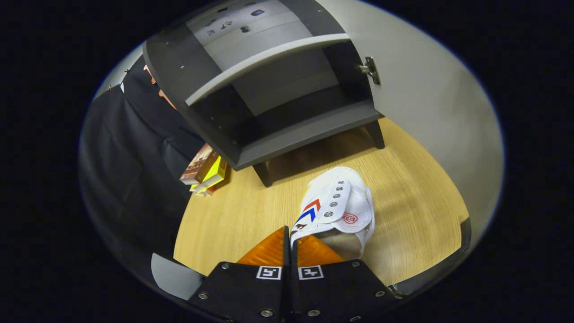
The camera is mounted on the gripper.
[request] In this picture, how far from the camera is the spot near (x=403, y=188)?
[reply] 24 cm
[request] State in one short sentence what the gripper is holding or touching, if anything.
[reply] The gripper appears to be touching or gripping the edge of a white cap.
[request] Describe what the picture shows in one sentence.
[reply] A fisheye view shows a gripper with orange fingers at a white cap on a light wood-grain surface, with an open dark cabinet on short legs behind it and a few books to the left.
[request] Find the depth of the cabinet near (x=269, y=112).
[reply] 51 cm
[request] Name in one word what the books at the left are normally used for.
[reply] Reading
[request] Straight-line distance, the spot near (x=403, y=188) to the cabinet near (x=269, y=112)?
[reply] 50 cm
